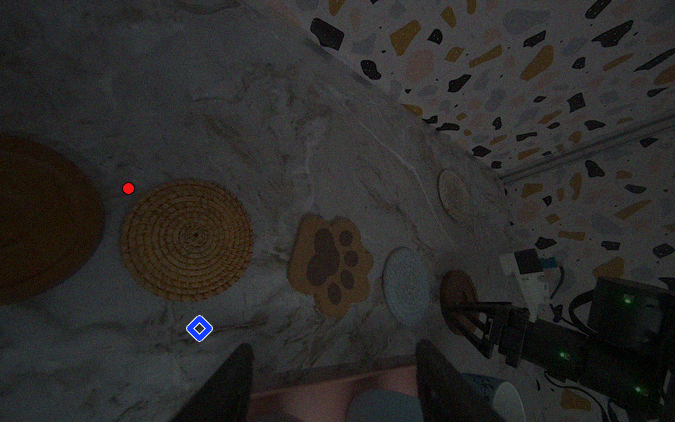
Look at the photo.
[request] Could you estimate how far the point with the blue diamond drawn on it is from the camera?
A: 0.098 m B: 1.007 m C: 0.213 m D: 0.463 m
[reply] C
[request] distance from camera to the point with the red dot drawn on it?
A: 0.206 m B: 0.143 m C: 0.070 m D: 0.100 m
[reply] A
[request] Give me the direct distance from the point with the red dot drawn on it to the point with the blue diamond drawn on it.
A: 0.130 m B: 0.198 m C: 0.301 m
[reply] A
